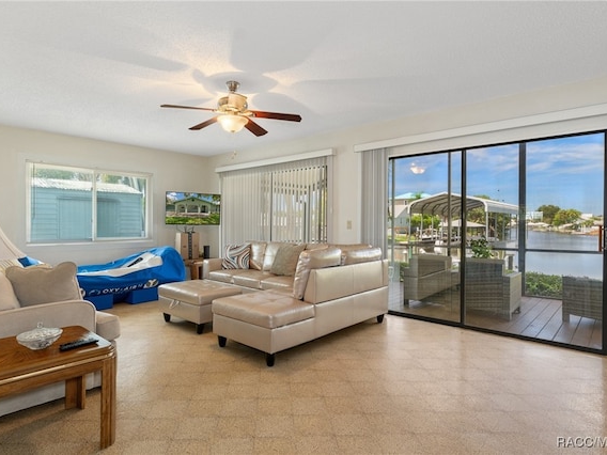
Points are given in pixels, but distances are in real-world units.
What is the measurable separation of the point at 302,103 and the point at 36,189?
4226 millimetres

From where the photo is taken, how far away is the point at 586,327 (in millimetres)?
3376

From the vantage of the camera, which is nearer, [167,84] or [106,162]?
[167,84]

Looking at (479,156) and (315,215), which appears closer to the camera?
(479,156)

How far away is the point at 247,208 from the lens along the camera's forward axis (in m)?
6.35

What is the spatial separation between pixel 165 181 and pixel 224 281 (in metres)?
2.75

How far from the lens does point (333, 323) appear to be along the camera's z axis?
344cm

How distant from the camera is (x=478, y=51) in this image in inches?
107

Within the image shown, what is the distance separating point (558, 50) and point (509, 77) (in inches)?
19.9

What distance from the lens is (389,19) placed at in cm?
227

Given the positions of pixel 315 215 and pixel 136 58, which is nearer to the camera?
pixel 136 58

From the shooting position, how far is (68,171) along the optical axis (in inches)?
213

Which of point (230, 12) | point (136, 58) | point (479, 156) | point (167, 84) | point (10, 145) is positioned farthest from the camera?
point (10, 145)

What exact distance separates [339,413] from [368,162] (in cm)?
335

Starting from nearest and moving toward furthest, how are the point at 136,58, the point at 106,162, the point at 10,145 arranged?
the point at 136,58
the point at 10,145
the point at 106,162

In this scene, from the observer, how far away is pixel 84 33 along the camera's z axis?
238cm

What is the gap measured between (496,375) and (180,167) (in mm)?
5995

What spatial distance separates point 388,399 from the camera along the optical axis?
7.73ft

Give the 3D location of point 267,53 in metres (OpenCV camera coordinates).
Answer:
(-0.28, -1.34, 2.70)

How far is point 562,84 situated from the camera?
3360 millimetres

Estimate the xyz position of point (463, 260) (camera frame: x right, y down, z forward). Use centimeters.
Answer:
(182, 37, 405)

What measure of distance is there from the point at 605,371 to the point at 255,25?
3.74m

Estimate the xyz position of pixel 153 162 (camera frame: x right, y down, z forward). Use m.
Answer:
(-2.73, -1.17, 6.29)
